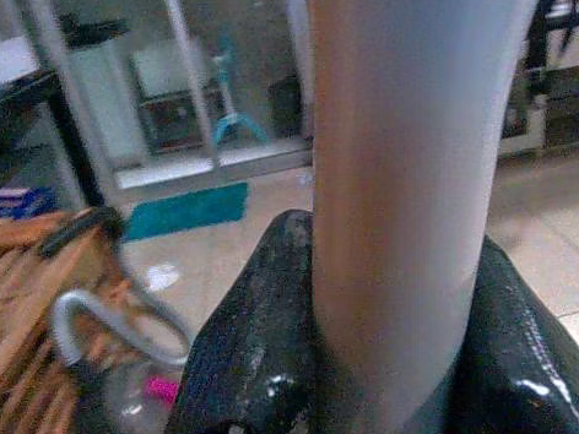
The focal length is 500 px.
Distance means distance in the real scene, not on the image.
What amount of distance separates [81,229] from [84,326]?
18.2 centimetres

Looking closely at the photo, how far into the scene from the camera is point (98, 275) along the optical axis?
1116 millimetres

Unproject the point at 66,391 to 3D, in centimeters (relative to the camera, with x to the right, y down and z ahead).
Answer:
(-38.4, 30.1, 90.5)

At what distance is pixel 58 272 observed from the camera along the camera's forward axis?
2.949ft

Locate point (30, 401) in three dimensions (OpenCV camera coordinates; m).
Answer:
(-0.453, 0.322, 0.921)

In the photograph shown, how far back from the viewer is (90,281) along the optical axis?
1.097 m

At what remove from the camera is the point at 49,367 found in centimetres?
95.7

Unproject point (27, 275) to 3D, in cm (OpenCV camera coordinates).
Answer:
(-45.3, 9.9, 90.0)

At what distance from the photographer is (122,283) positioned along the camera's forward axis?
1.142 metres

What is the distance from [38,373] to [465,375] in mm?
1044

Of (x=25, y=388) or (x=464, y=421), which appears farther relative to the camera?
(x=25, y=388)

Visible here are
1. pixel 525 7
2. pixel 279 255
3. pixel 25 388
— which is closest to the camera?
pixel 525 7

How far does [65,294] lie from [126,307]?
26.7cm

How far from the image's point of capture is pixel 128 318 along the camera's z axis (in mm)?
1144

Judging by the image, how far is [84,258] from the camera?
1079 millimetres

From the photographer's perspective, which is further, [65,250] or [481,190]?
[65,250]

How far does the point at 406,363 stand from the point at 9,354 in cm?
81.5

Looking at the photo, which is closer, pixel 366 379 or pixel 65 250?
pixel 366 379

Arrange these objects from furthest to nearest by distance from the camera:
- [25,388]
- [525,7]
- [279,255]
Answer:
[25,388], [279,255], [525,7]

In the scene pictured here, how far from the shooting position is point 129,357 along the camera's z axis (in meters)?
1.037

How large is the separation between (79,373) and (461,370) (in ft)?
2.877

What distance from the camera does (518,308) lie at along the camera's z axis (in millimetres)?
61

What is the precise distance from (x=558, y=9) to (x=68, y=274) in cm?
103.4
